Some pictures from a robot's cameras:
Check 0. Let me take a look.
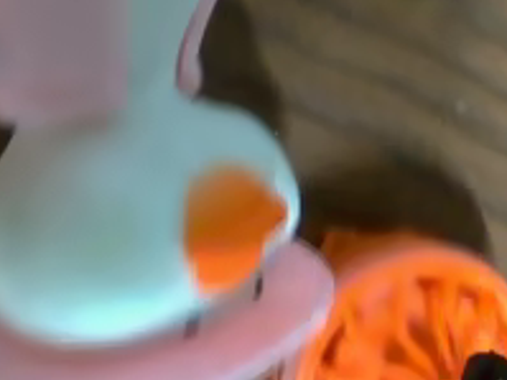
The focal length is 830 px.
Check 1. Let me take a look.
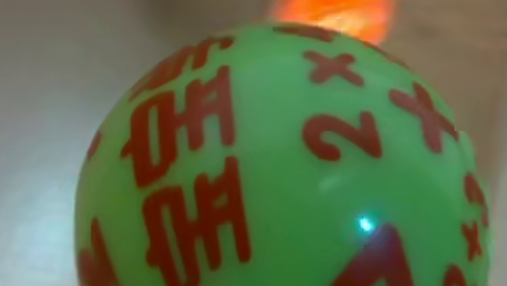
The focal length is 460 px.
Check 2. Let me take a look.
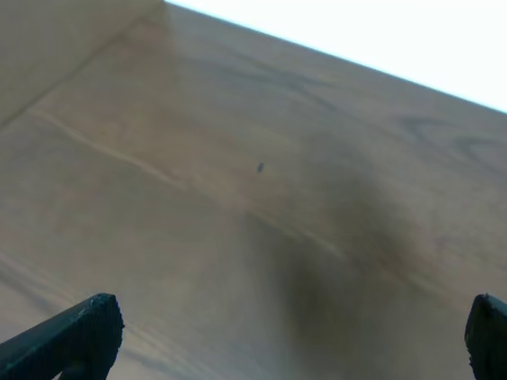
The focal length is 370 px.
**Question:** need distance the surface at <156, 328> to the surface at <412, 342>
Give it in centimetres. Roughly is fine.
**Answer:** 26 cm

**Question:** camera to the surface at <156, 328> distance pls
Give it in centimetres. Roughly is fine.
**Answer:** 39 cm

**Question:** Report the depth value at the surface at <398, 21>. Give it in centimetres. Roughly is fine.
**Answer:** 53 cm

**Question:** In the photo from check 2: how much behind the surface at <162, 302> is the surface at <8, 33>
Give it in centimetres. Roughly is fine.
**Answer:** 11 cm

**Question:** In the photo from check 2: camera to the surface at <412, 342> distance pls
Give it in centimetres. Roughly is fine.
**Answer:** 37 cm

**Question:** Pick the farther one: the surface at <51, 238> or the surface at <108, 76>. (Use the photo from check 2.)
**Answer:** The surface at <108, 76>

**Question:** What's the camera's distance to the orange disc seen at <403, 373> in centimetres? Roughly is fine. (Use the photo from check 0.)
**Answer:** 16 cm

